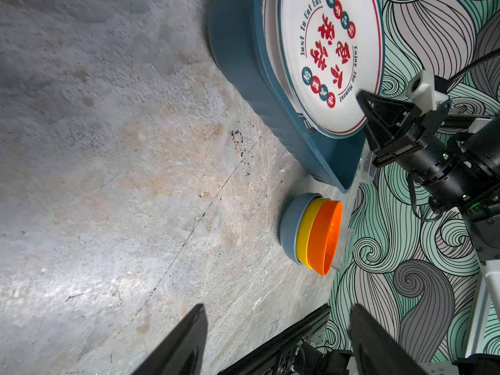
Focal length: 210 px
Query: From the tips of the fingers, how far is it to the red-lettered plate seen at (331, 33)?
Result: 0.297 m
